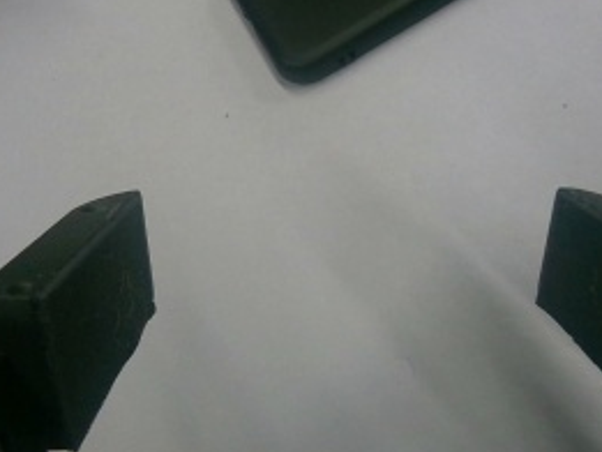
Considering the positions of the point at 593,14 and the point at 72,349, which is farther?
the point at 593,14

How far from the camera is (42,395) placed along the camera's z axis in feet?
0.225

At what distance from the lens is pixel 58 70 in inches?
9.03

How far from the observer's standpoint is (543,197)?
0.136 m

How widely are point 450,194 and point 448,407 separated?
5.9cm

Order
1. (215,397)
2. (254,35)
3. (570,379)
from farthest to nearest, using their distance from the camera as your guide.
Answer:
(254,35), (215,397), (570,379)

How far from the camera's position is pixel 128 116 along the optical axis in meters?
0.203

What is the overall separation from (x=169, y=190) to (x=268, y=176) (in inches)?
1.51

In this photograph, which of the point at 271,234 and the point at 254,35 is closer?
the point at 271,234

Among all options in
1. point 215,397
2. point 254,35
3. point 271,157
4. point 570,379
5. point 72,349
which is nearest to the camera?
point 72,349

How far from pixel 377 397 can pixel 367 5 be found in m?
0.126

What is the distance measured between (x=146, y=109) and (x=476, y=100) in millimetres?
125

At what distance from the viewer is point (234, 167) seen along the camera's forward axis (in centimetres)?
17.5

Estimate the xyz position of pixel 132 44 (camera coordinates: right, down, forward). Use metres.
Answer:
(-0.073, -0.079, 0.219)

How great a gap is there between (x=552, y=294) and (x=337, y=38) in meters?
0.113

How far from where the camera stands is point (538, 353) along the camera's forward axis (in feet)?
0.400

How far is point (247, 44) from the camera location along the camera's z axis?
196mm

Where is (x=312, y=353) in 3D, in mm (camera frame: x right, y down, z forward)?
(3, 36, 141)

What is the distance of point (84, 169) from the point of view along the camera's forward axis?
20.0 centimetres

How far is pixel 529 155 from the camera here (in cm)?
14.2

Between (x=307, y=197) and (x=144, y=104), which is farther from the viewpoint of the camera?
(x=144, y=104)

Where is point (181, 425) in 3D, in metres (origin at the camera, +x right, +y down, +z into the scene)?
(-0.035, 0.058, 0.146)

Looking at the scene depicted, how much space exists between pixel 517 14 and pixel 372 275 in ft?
0.324
